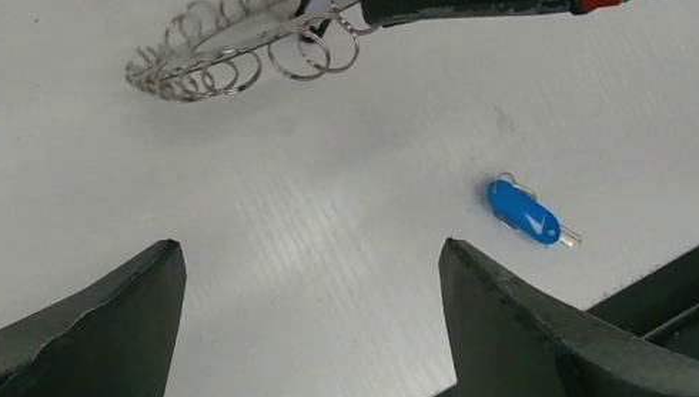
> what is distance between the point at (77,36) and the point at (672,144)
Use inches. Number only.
13.5
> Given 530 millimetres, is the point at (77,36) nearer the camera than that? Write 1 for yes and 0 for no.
1
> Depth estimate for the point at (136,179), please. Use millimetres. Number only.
311
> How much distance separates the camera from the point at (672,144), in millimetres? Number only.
373
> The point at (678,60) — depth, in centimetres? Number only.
38.0
